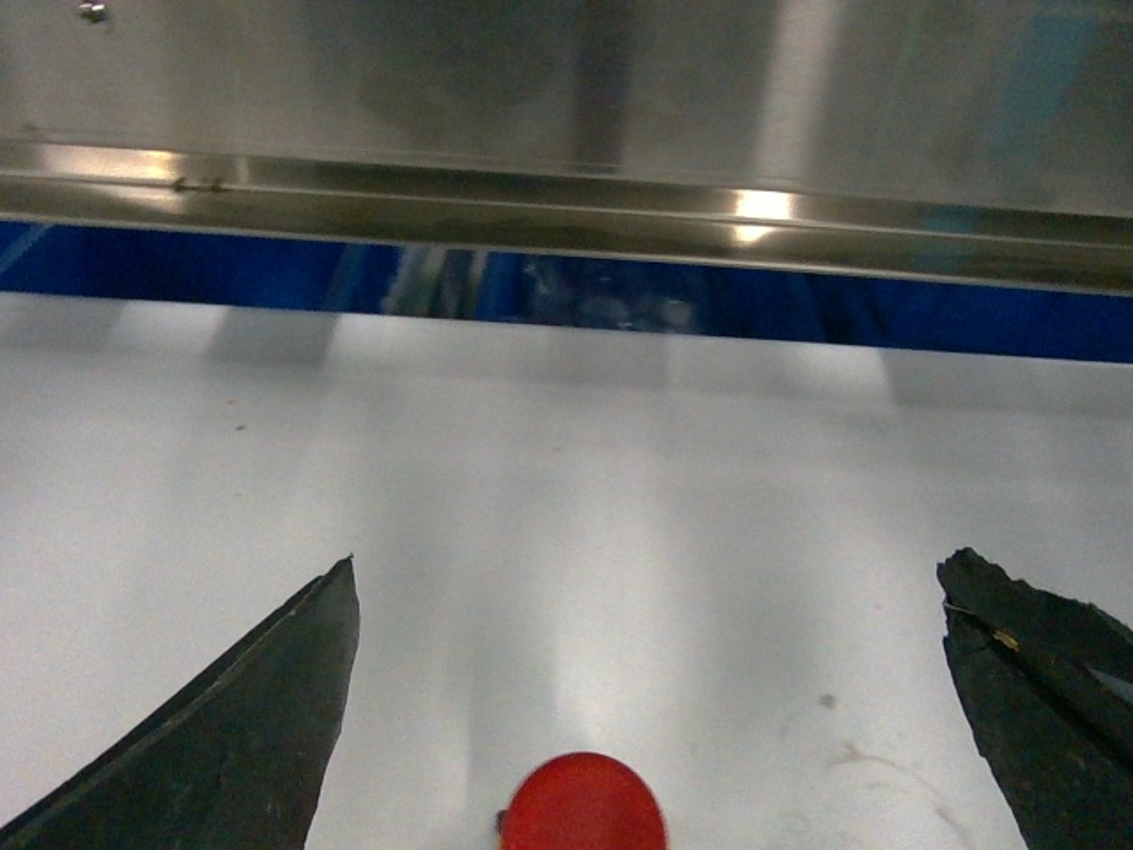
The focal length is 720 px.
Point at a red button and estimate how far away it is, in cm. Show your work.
Pixel: (585, 801)
Opposite edges: (512, 801), (655, 801)
Span in the image = 655 − 512 = 143 px
Actual span ≈ 3.4 cm
Distance = focal length × actual span ÷ span in the image = 720 × 3.4 ÷ 143 = 17.1 cm
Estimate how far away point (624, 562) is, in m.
0.283
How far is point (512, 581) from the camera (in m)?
0.275
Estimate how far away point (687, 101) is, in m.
0.219
